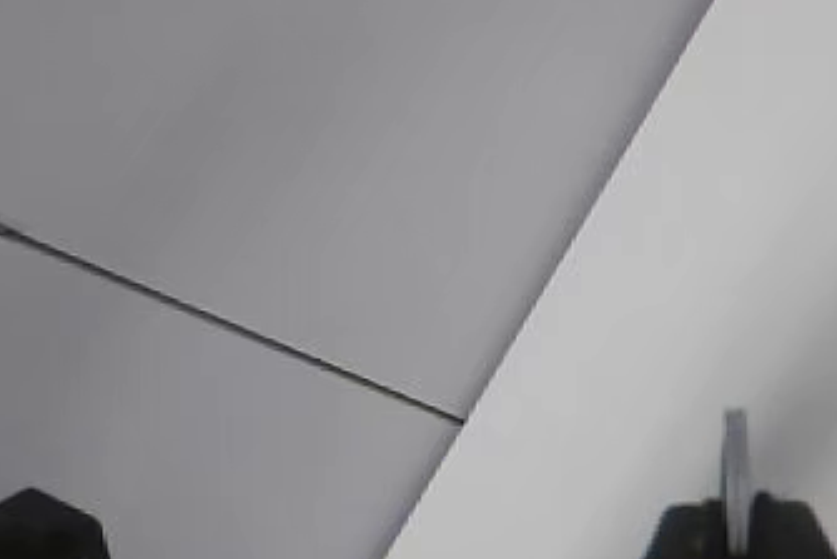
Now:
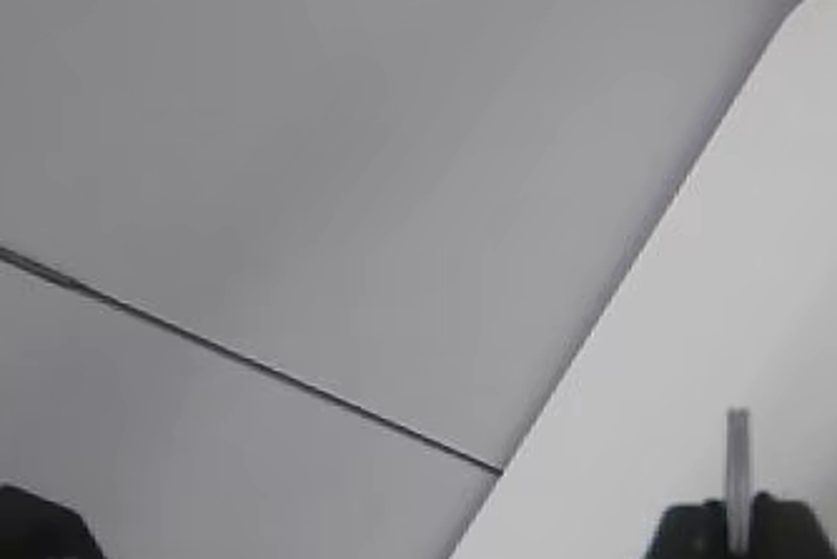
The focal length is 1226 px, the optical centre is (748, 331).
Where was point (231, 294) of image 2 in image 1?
[174, 245]
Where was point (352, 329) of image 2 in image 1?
[302, 280]
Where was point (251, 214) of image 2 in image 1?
[191, 161]
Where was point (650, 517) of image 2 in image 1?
[617, 464]
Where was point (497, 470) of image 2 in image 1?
[458, 419]
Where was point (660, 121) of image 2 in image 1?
[616, 59]
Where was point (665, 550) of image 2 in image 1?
on the gripper
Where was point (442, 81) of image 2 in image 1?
[387, 18]
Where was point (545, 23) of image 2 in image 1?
out of view
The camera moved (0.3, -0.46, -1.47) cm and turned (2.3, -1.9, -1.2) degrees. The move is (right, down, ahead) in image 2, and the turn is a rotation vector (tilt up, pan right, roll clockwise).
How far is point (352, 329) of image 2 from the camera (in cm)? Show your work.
Match in image 1: (302, 280)
Lens distortion: small
Corrected for the turn = (302, 280) rotated by (-2.3, 1.9, 1.2) degrees = (349, 321)
Disparity in y = 321 - 329 = -8 px, too small to triangulate
Depth by eye ≈ 69.9 cm
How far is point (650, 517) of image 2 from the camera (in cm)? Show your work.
Match in image 1: (617, 464)
Lens distortion: small
Corrected for the turn = (617, 464) rotated by (-2.3, 1.9, 1.2) degrees = (654, 511)
Disparity in y = 511 - 517 = -6 px, too small to triangulate
Depth by eye ≈ 57.9 cm
